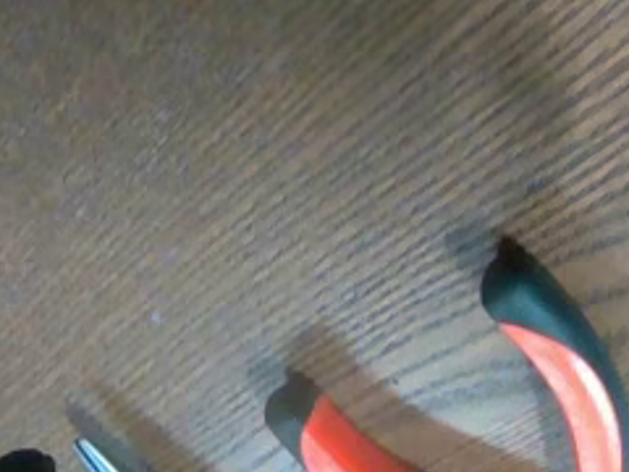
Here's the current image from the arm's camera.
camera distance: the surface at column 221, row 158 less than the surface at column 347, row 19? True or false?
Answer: false
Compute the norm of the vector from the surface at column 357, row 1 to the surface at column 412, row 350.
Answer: The real-world distance between the surface at column 357, row 1 and the surface at column 412, row 350 is approximately 7.3 centimetres.
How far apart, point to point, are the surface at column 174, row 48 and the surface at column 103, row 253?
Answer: The real-world distance between the surface at column 174, row 48 and the surface at column 103, row 253 is approximately 5.3 centimetres.
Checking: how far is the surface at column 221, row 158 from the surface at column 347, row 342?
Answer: The real-world distance between the surface at column 221, row 158 and the surface at column 347, row 342 is approximately 4.6 centimetres.
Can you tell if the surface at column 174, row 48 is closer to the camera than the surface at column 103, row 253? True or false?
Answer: true
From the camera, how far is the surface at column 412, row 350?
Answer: The surface at column 412, row 350 has a depth from the camera of 17.7 centimetres.
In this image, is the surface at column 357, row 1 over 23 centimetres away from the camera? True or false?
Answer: false
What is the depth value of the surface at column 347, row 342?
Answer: Looking through the camera, the surface at column 347, row 342 is about 18.3 centimetres away.
